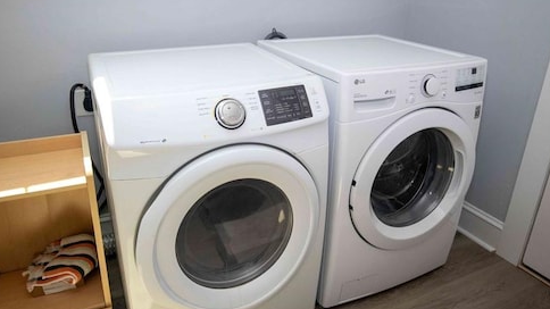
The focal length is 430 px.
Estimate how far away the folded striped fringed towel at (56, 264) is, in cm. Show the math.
Edge pixels: (22, 275), (97, 254)
Physical size ≈ 25.3 cm
Apparent size = √((97 - 22)² + (275 - 254)²) = 78 px
Distance from the camera = focal length × physical size / apparent size = 430 × 25.3 / 78 = 139.5 cm
